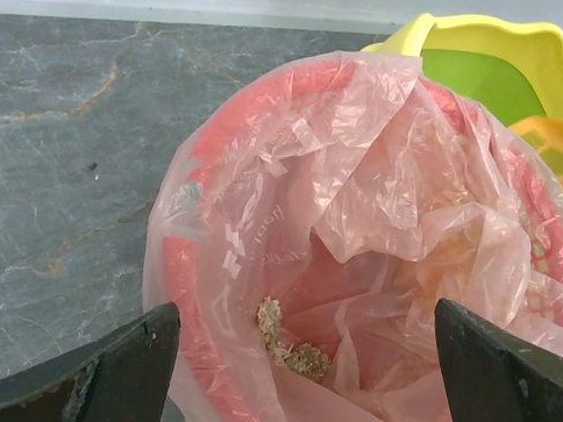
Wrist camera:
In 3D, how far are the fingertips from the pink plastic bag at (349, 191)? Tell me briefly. 161 millimeters, roughly.
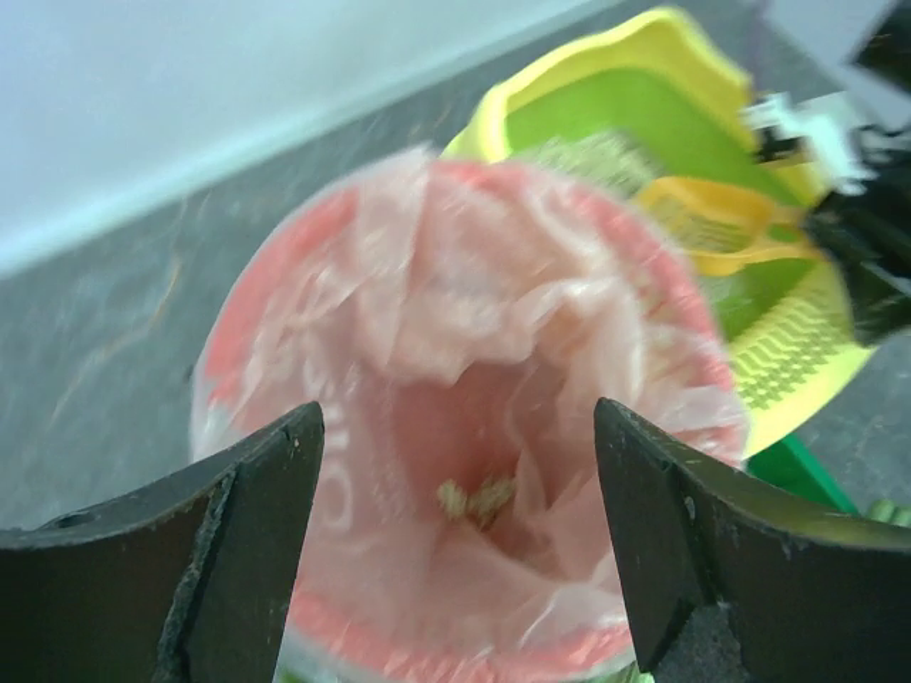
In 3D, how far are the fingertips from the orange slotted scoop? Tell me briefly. 423 millimeters, roughly.
